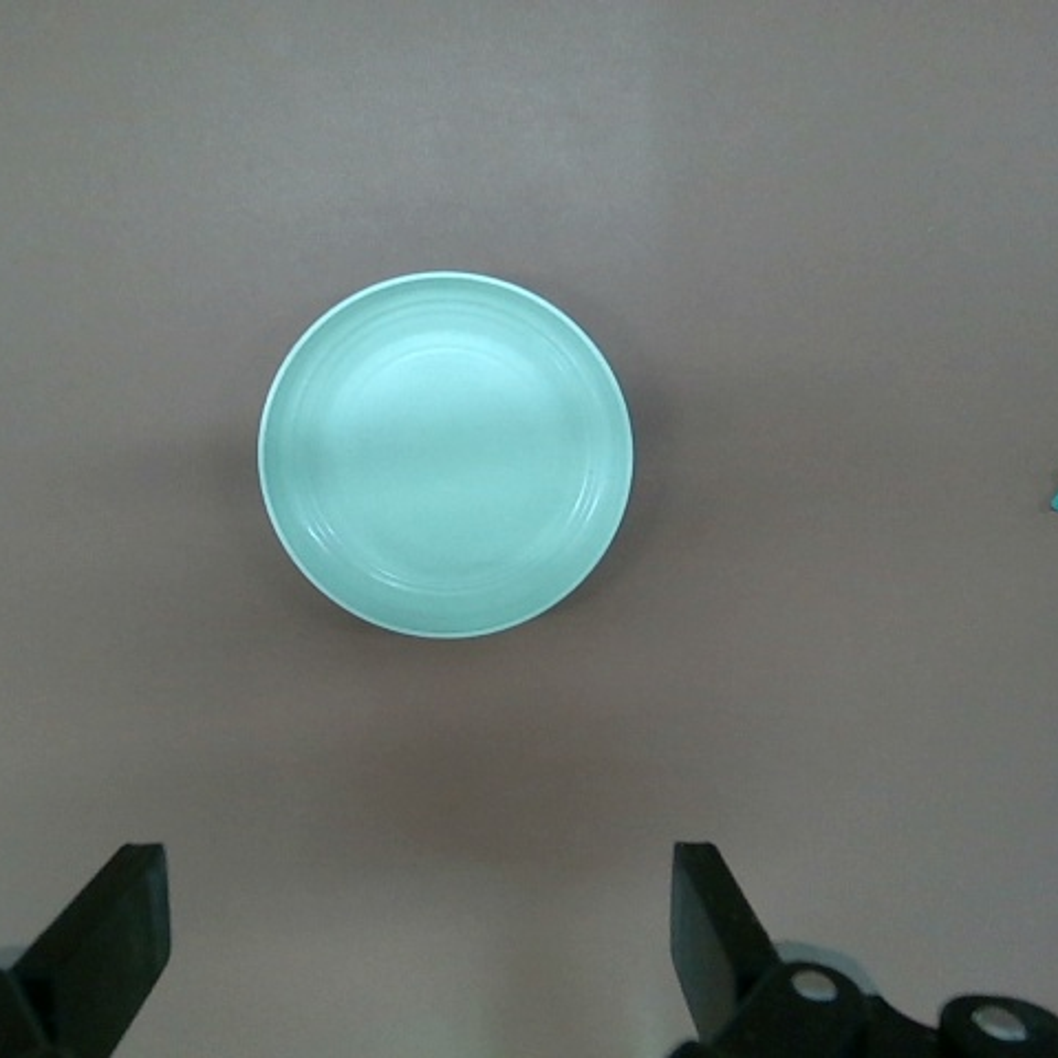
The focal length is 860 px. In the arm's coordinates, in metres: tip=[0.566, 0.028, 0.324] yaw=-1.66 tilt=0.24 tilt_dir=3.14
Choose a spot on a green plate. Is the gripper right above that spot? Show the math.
Green plate: pixel (448, 428)
Spot straight below the gripper: (443, 461)
Offset right in the image ≈ 0.003 m
Offset up in the image ≈ 0.017 m
Image right, in the arm's axes = (cos(yaw), sin(yaw)) = (cos(-1.66), sin(-1.66)) = (-0.089, -0.996)
Image up, in the arm's axes = (-sin(yaw), cos(yaw)) = (0.996, -0.089)
Move = offset right × image right + offset up × image up = 0.003 × (-0.089, -0.996) + 0.017 × (0.996, -0.089) = (0.017, -0.005) m
Target = tip + move = (0.566, 0.028) + (0.017, -0.005) = (0.583, 0.023) m
Distance to move = √(0.017² + (-0.005)²) = 0.018 m
Lined up (within 0.02 m)? 0.018 < 0.02, so yes
